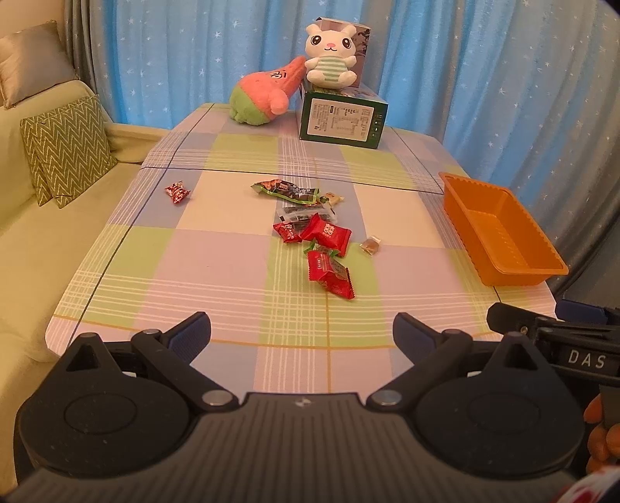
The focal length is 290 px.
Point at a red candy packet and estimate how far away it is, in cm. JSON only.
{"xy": [328, 235], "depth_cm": 40.0}
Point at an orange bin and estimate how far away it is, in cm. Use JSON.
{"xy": [508, 250], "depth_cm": 47.5}
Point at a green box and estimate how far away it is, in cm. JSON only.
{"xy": [349, 116], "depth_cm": 63.0}
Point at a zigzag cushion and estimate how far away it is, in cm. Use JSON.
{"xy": [69, 140], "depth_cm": 81.1}
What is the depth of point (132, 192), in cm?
44.7
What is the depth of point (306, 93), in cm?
59.3
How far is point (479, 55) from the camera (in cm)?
67.0
